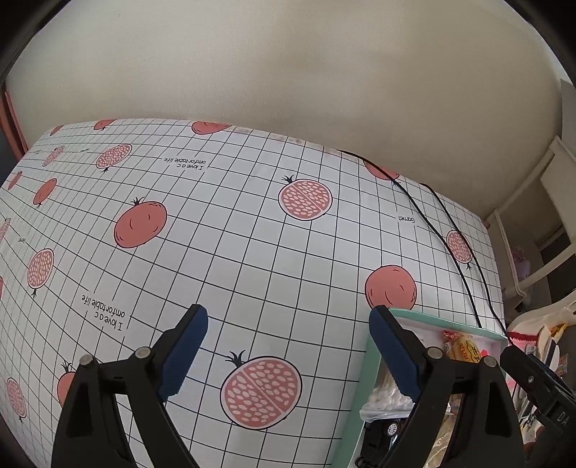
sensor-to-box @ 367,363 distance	165 mm
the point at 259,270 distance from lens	206 mm
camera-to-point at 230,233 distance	220 mm
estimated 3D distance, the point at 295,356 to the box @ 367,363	64 mm
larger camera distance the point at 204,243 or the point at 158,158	the point at 158,158
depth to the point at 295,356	172 mm
